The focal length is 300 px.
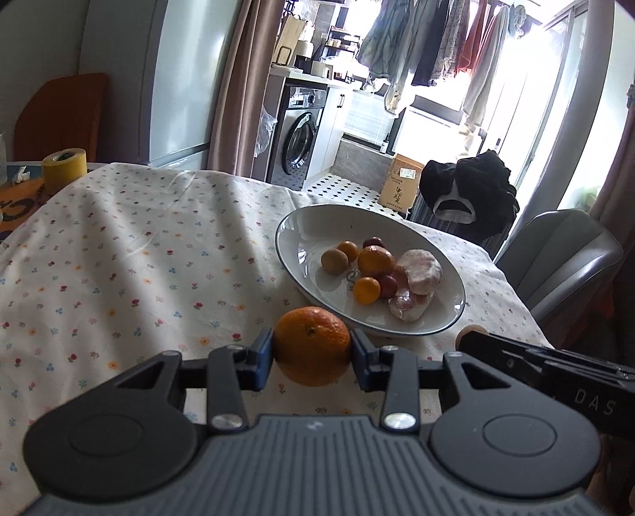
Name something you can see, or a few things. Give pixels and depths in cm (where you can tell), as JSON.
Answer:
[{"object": "floral tablecloth", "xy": [139, 258], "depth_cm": 24.6}, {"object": "washing machine", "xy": [300, 134], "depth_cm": 171.5}, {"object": "grey chair", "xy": [563, 258], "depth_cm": 69.6}, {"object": "white plate", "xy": [293, 230], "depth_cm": 30.3}, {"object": "brown fruit", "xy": [334, 260], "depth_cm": 29.2}, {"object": "yellow tape roll", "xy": [64, 167]}]

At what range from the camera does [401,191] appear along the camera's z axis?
229.0 centimetres

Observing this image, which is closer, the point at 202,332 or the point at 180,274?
the point at 202,332

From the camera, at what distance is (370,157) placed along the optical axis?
2520mm

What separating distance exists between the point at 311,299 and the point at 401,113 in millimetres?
2645

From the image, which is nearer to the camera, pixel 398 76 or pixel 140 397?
pixel 140 397

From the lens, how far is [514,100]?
1420mm

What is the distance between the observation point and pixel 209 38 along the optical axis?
730 millimetres

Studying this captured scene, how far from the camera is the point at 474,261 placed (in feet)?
1.377

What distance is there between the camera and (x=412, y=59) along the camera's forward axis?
1496 millimetres

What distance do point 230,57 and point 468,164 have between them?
40.00 inches

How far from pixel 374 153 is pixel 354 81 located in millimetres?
710

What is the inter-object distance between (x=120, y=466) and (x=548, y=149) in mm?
1500

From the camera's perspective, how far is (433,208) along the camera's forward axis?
1107 mm

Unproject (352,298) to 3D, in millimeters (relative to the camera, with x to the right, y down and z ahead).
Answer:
(38, 32, 276)

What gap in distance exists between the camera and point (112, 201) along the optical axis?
31.2 cm

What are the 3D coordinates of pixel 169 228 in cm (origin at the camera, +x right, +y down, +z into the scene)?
(-16.1, -4.1, 30.2)

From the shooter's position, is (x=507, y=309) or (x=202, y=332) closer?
(x=202, y=332)
